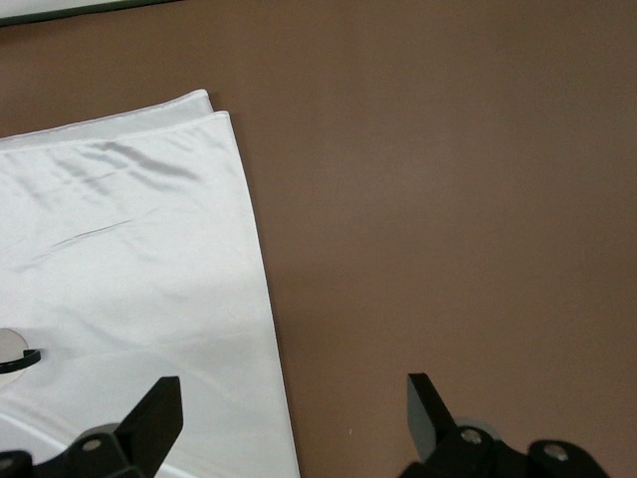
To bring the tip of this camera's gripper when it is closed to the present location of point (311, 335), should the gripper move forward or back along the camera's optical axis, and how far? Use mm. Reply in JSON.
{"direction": "forward", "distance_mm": 443}

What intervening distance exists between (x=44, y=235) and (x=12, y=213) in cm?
6.0

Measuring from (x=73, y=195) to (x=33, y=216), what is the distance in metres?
0.072

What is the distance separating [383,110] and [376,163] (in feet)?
0.269

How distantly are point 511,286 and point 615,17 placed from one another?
0.429 m

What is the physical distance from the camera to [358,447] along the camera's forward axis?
0.616 meters

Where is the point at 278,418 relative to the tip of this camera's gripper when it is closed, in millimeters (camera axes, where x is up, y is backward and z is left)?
(-224, -447, 57)

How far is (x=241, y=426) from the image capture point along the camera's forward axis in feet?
2.011

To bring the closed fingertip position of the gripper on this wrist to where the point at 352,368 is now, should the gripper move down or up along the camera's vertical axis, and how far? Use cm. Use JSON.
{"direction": "down", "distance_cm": 14.3}

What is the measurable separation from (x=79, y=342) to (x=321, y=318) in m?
0.389

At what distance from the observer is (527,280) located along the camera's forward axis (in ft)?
1.953

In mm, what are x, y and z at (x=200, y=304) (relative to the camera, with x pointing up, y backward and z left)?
(-100, -604, 189)

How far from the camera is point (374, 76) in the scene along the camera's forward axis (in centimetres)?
58.3

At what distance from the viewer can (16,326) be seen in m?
0.607

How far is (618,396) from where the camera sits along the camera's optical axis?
0.602 m

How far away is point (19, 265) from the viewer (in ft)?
1.976

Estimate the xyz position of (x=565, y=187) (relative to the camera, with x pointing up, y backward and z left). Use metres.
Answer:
(0.081, -0.587, -0.376)

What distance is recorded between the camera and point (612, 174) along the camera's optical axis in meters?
0.584

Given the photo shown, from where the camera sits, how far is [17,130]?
0.594 metres

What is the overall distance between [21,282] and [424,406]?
0.699 meters

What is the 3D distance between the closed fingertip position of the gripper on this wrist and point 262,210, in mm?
453

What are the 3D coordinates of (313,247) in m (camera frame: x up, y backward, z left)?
(-0.011, -0.599, 0.012)
